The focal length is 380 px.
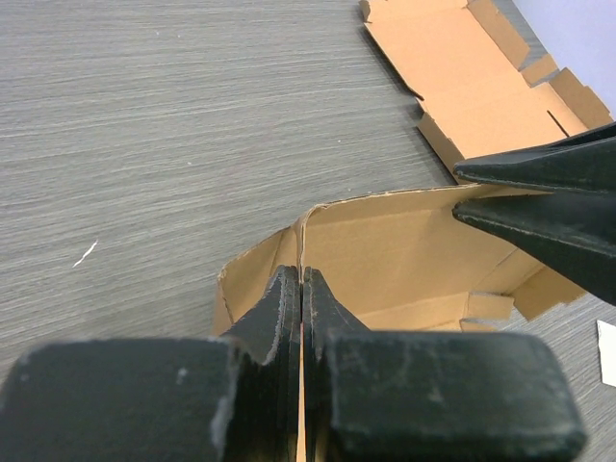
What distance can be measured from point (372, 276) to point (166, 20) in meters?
0.35

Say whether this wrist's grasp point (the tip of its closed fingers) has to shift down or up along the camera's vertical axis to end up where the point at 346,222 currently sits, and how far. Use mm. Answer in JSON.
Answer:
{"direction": "up", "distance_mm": 23}

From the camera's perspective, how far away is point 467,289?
31.5cm

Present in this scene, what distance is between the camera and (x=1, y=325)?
250 millimetres

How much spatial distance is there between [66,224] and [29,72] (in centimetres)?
15.1

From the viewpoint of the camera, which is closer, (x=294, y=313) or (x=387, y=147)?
(x=294, y=313)

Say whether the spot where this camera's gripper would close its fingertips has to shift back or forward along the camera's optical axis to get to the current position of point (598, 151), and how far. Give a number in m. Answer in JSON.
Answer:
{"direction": "back", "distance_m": 0.025}

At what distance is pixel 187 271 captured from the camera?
299 millimetres

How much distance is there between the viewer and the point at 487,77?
1.667ft

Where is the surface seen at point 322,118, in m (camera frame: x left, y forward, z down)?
(-0.015, 0.401, -0.121)

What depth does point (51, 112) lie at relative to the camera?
12.50 inches

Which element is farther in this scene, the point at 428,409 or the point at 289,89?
the point at 289,89

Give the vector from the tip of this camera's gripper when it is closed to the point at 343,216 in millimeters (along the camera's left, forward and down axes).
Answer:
(-18, 15, -26)

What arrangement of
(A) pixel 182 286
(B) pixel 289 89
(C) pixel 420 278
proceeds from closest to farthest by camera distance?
(C) pixel 420 278 < (A) pixel 182 286 < (B) pixel 289 89

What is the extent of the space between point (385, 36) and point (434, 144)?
0.17 metres

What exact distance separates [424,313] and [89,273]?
26.9 centimetres

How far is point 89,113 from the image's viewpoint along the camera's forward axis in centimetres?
32.7

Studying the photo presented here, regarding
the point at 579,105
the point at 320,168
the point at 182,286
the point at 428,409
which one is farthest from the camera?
the point at 579,105

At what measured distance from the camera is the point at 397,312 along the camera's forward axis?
0.31m

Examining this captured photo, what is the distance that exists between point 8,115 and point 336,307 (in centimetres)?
34.5

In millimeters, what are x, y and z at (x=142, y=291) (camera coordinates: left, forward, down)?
(125, 284, 44)

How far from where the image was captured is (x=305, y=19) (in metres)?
0.45

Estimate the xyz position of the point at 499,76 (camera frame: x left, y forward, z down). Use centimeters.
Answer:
(-26.2, 51.7, -21.6)

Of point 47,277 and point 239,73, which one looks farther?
point 239,73

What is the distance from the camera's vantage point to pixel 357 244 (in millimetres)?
192

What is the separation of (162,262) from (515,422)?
0.30 meters

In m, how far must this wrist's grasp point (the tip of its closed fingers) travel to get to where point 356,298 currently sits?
0.12
